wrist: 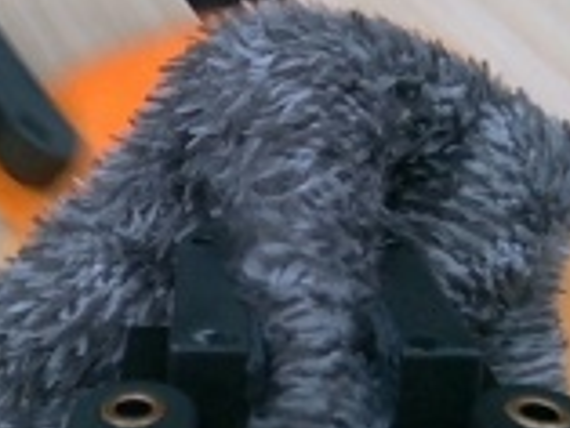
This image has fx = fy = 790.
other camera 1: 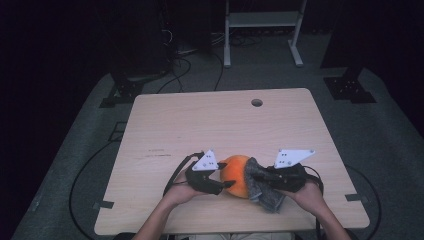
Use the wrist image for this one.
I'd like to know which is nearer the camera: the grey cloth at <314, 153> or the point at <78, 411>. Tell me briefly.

Going with the point at <78, 411>.

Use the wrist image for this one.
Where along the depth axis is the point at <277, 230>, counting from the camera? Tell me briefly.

It's 0.085 metres away.

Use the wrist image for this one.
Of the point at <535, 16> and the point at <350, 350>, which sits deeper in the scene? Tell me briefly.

The point at <535, 16> is the farther one.

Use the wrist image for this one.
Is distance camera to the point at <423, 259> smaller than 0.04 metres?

Nope.

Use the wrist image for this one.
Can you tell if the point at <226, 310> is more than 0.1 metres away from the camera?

Nope.

